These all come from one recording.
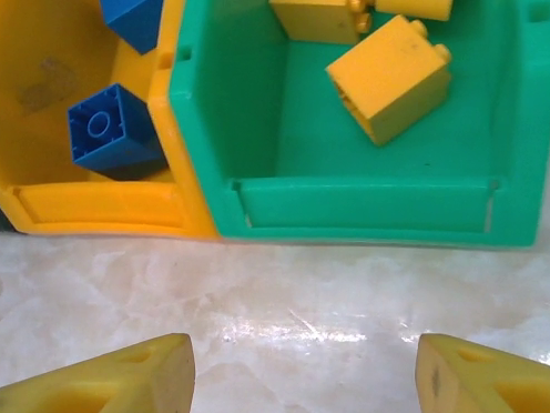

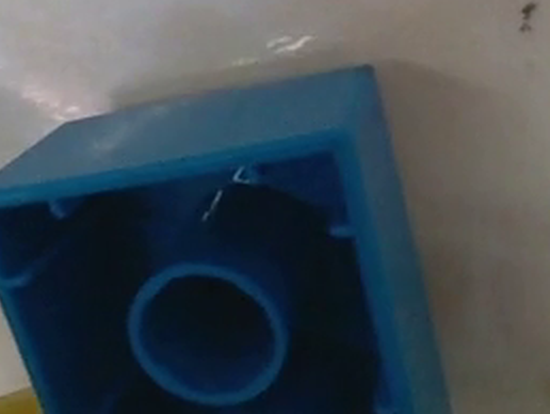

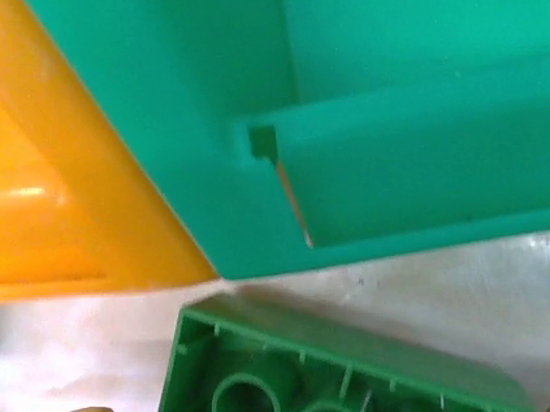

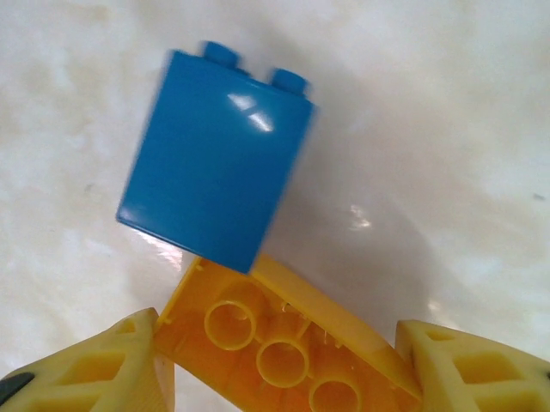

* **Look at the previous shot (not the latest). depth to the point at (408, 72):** 10cm
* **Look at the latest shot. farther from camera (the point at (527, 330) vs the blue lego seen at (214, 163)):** the point at (527, 330)
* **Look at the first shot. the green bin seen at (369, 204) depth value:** 16cm
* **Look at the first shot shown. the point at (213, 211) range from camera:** 18cm
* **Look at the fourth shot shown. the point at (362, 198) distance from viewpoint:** 10cm
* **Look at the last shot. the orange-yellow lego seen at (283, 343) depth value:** 8cm
